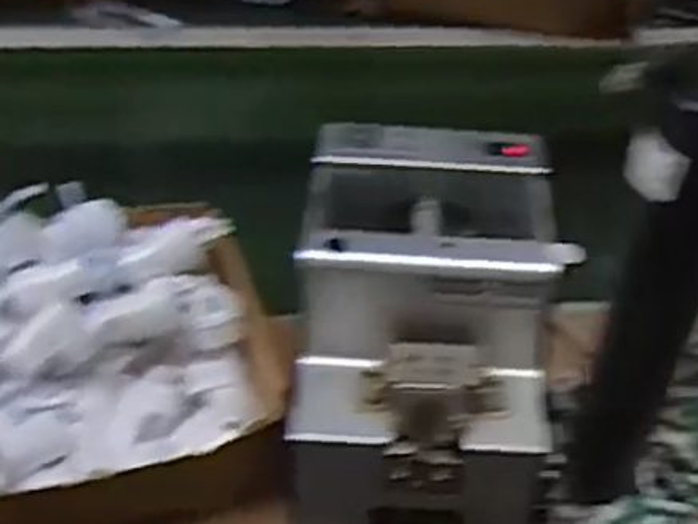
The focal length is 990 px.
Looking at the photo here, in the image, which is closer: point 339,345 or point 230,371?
point 339,345

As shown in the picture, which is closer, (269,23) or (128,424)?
(128,424)

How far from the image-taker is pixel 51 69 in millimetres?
1086

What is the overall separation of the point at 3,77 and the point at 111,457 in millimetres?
686

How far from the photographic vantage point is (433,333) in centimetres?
51.9

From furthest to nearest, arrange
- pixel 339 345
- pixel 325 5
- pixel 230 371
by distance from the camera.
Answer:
pixel 325 5 > pixel 230 371 > pixel 339 345

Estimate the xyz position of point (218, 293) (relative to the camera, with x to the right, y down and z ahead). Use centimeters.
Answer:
(-7.4, 1.8, 56.8)

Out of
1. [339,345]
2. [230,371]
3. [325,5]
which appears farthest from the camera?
[325,5]

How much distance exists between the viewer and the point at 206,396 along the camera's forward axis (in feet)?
1.85

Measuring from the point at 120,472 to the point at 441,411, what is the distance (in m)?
0.16

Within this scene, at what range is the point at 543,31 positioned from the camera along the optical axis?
3.281ft

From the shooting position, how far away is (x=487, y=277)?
1.503ft

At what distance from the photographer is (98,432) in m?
0.54

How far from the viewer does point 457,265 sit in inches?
18.03

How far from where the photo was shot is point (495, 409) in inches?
18.65

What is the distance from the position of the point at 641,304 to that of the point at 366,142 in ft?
0.77

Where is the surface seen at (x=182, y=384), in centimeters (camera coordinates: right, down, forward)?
(-9.3, 7.0, 56.6)

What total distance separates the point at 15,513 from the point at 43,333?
0.10 metres

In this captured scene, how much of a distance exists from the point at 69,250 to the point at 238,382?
0.12 meters

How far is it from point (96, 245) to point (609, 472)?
326 millimetres

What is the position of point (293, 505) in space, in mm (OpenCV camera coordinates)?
(-27, 120, 485)

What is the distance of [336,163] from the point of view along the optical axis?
1.738ft
